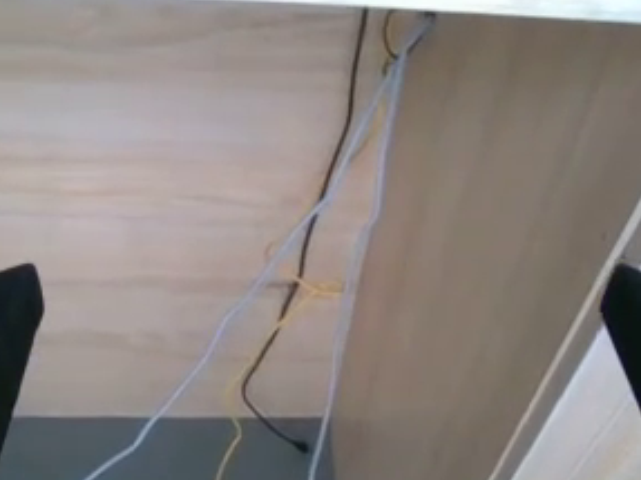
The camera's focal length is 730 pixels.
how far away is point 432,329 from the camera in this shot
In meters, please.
0.698 m

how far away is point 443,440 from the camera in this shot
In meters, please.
0.647 m

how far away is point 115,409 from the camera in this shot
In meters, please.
1.169 m

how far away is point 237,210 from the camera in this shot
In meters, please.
0.930 m

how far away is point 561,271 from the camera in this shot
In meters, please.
0.460 m

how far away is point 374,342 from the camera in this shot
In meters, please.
0.914 m

